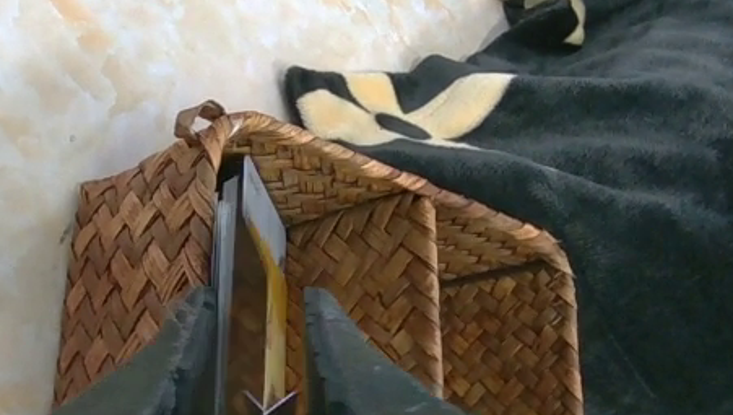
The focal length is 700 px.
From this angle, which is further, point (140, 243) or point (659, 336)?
point (659, 336)

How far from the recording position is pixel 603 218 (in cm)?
30.6

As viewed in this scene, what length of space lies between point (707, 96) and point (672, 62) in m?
0.042

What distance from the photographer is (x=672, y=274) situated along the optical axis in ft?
1.024

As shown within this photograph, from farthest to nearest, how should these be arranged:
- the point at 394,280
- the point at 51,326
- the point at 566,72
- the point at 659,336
the point at 566,72 → the point at 659,336 → the point at 394,280 → the point at 51,326

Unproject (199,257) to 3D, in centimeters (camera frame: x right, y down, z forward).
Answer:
(-4.2, 1.2, 17.0)

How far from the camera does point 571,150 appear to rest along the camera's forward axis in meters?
0.332

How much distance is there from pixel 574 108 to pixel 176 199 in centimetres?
23.1

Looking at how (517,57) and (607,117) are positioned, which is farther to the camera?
(517,57)

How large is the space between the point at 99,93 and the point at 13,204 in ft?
0.183

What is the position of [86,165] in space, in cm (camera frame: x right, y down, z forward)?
(-9.8, -1.5, 23.5)

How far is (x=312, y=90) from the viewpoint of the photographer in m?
0.320

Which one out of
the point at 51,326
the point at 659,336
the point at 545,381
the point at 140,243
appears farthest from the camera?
the point at 659,336

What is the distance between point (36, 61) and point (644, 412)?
0.988ft

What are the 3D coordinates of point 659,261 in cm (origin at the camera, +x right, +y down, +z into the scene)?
(11.9, 2.2, 31.0)

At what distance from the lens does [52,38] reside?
0.775ft

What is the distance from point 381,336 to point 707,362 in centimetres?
16.8

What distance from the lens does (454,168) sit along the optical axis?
0.988 feet

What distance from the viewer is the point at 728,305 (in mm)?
317

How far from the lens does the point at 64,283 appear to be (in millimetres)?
218

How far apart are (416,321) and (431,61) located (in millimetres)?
211

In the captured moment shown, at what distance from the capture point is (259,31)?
0.321 metres

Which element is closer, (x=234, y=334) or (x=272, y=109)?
(x=234, y=334)
